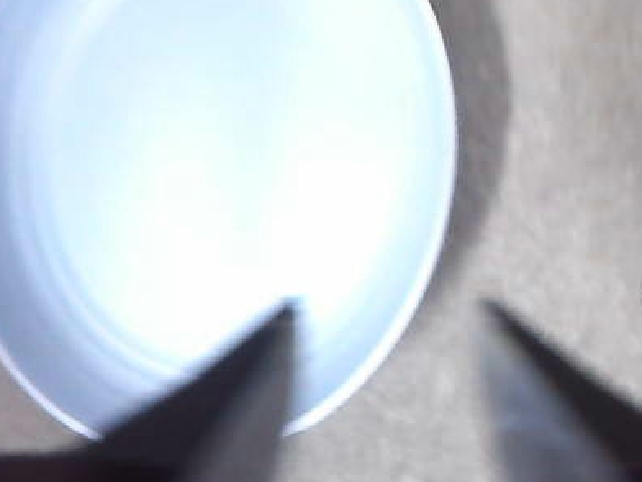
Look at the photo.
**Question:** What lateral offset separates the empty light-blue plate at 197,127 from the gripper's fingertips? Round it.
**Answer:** left by 7 centimetres

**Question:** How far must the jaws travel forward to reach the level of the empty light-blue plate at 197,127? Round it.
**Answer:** approx. 15 centimetres

